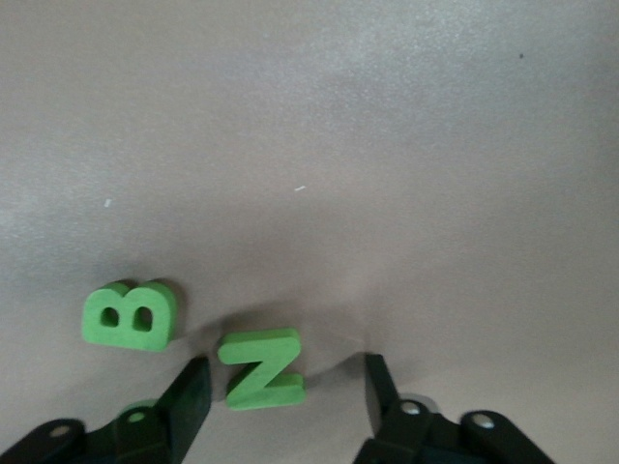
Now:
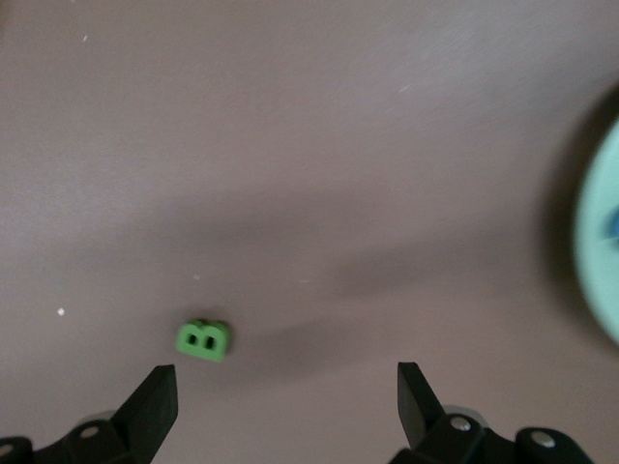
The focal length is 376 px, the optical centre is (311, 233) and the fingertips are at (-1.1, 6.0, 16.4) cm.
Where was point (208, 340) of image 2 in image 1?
[142, 315]
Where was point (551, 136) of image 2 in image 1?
out of view
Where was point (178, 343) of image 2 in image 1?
[85, 328]
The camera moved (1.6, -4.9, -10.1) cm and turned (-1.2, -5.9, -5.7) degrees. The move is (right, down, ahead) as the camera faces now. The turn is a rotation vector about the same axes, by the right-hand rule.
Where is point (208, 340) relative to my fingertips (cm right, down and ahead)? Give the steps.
Match in image 1: (142, 315)
Lens distortion: small
Corrected for the turn = (142, 315) rotated by (1.2, 5.9, 5.7) degrees = (181, 289)
Disparity in y = 289 − 340 = -51 px
Pixels from centre = 289 − 233 = 56 px
Depth = (focal length × move down − pixels from centre × move ahead) / disparity = (376 × (-4.9) − 56 × (-10.1)) / (-51) = (-1842.4 − (-565.6)) / (-51) = -1276.8 / (-51) = 25.0 cm
Right of the camera = (x − centre x) × depth / focal length = (208 − 311) × 25.0 / 376 = -6.8 cm
Down from the camera = (y − centre y) × depth / focal length = (340 − 233) × 25.0 / 376 = 7.1 cm
From the fingertips = (right, down, depth) − fingertips = (-6.8, 7.1, 25.0) − (-1.1, 6.0, 16.4) = (-5.7, 1.1, 8.6) cm
If I closed now, would that point be between the fingertips? no
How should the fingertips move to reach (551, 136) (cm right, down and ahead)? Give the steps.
Match in image 1: out of view, so can't triangulate
Estimated depth ≈ 21.1 cm
Right of the camera ≈ 13.7 cm
Down from the camera ≈ -5.5 cm
From the fingertips = (right, down, depth) − fingertips = (13.7, -5.5, 21.1) − (-1.1, 6.0, 16.4) = (14.8, -11.5, 4.7) cm
If I closed now, would that point be between the fingertips? no
